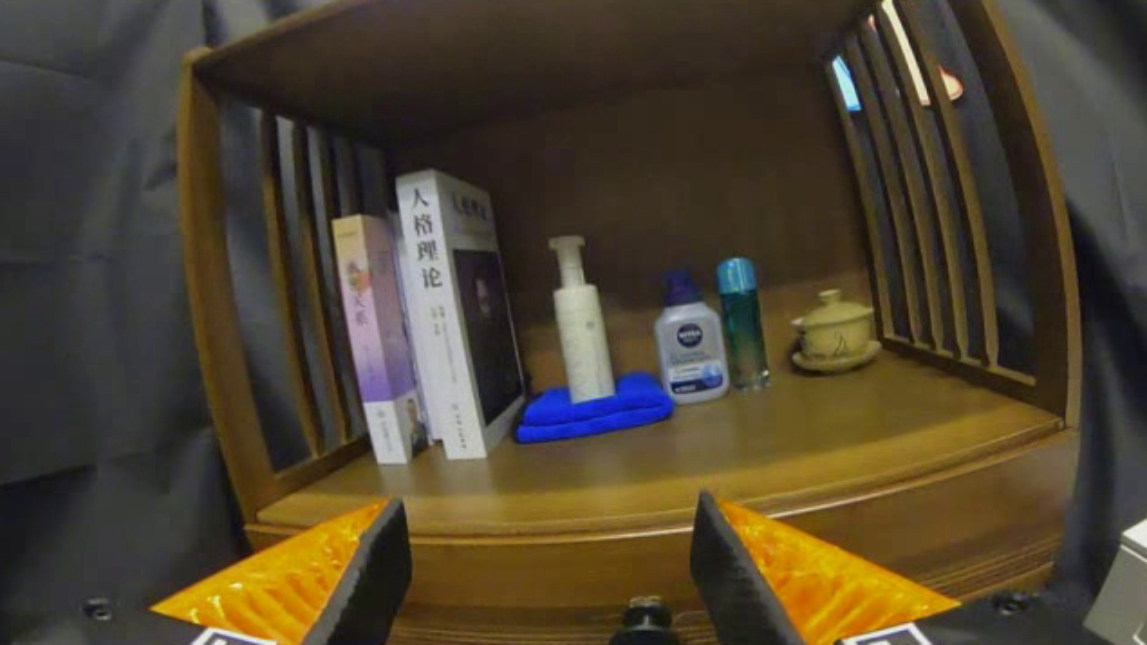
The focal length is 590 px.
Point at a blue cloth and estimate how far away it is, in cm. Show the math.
Location: (557, 418)
Edge pixels: (521, 421), (664, 393)
Size in the image = sqrt((664 - 521)^2 + (421 - 393)^2) = 146 px
Physical size ≈ 13.5 cm
Depth = focal length * physical size / size in the image = 590 * 13.5 / 146 = 54.6 cm
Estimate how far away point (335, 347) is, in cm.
52.6
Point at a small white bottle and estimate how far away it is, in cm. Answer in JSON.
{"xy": [694, 364], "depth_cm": 55.9}
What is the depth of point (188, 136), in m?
0.387
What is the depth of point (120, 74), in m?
0.853
